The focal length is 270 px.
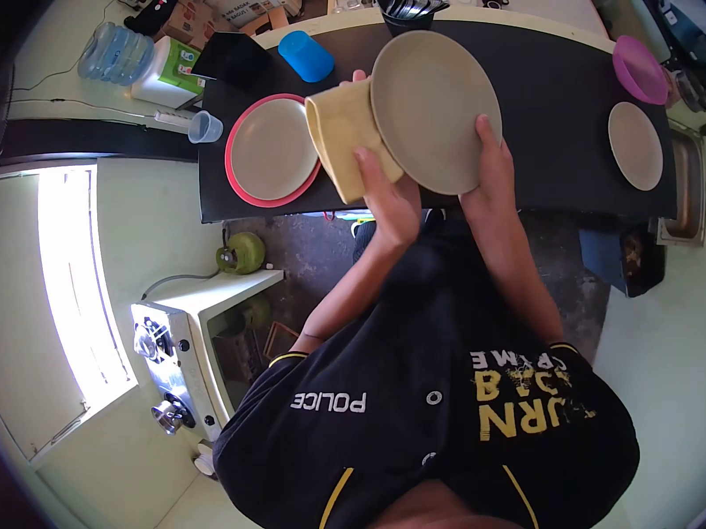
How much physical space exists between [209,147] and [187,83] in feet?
2.766

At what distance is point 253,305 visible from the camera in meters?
1.749

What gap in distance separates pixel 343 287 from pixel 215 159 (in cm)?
44.8

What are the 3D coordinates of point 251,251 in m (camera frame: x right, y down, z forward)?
(-0.635, -0.078, 1.615)

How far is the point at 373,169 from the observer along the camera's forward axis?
0.219m

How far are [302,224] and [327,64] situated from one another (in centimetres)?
126.4

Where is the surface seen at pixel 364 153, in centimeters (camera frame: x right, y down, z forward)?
(0.8, -9.2, 21.2)

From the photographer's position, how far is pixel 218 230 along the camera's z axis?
1496 millimetres

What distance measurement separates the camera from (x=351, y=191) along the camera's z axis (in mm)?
236

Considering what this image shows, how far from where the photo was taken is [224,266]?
5.187 feet

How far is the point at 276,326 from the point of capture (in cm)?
187.9

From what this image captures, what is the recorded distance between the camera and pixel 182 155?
1.393 meters

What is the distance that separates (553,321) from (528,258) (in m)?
0.122

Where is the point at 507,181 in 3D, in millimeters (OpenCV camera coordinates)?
(173, -95, 260)

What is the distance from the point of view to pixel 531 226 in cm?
125.6

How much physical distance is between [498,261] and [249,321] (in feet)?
5.226

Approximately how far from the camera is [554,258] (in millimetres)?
1294
